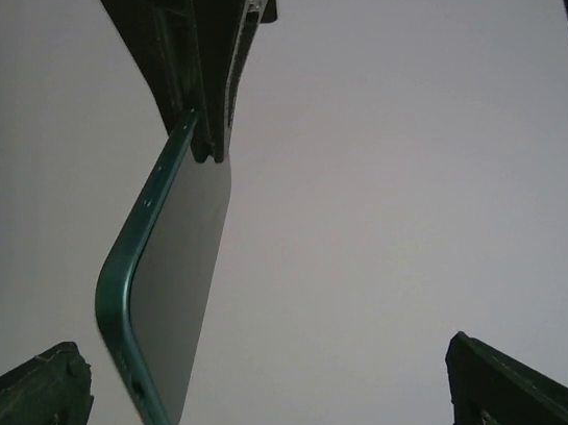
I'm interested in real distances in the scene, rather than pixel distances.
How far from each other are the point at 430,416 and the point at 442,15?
23.10 inches

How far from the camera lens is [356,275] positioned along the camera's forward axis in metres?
0.566

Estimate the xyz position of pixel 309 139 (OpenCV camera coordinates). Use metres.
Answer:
(0.035, -0.104, 0.583)

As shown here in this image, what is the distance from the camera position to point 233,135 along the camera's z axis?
0.568 m

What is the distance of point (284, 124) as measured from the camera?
581 mm

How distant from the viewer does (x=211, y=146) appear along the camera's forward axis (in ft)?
0.548

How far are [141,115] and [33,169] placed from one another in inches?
6.34

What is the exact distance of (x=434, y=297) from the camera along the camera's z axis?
0.574m

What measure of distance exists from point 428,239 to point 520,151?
0.654ft

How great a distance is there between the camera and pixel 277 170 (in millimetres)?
572

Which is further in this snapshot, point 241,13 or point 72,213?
point 72,213

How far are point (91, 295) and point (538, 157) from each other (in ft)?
2.196

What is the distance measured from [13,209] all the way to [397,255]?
525 mm

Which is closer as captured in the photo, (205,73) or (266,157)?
(205,73)

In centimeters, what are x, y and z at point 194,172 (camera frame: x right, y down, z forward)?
(-3.3, -1.5, 14.9)

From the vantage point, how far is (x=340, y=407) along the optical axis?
21.25 inches

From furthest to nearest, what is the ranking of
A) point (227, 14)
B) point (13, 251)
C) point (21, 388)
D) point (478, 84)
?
1. point (478, 84)
2. point (13, 251)
3. point (227, 14)
4. point (21, 388)

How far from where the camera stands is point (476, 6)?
646 millimetres

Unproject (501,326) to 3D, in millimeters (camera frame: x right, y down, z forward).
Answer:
(306, 161, 579)

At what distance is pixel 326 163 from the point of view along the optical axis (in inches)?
22.89

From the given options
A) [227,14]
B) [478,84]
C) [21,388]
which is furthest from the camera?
[478,84]

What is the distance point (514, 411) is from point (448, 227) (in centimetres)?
55.4

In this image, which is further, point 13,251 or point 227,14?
point 13,251
